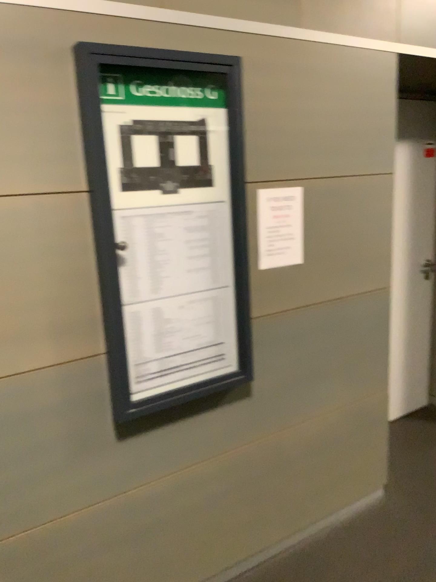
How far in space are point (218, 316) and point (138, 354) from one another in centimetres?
32

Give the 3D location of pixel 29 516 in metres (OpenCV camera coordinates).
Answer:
(-0.58, 0.71, 1.50)

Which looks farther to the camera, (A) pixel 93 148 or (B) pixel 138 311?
(B) pixel 138 311

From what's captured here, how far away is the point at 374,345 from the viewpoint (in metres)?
2.23

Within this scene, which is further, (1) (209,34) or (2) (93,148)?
(1) (209,34)

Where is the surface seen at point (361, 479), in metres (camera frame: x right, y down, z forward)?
(0.69, 0.93, 2.34)

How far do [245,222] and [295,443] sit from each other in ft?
3.23

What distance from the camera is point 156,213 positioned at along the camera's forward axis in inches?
61.7

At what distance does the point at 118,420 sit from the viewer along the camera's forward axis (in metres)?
1.60

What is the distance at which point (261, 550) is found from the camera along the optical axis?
2053 millimetres

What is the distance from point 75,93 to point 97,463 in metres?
1.15

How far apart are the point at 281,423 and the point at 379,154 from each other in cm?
120

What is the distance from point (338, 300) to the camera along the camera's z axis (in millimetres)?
2064

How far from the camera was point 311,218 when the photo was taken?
1.91m

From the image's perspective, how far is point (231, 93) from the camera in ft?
5.19

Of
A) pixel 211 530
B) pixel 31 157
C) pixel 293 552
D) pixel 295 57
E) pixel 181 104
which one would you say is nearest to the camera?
pixel 31 157

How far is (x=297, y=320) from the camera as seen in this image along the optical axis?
1.96m

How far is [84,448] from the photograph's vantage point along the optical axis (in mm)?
1561

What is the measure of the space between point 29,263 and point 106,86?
1.79ft

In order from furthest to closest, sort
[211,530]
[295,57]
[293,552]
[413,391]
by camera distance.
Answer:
1. [413,391]
2. [293,552]
3. [211,530]
4. [295,57]

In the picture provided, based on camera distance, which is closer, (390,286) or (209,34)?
(209,34)

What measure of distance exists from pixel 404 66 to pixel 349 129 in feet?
3.23

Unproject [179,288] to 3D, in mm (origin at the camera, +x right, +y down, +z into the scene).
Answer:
(-128, 14, 1658)
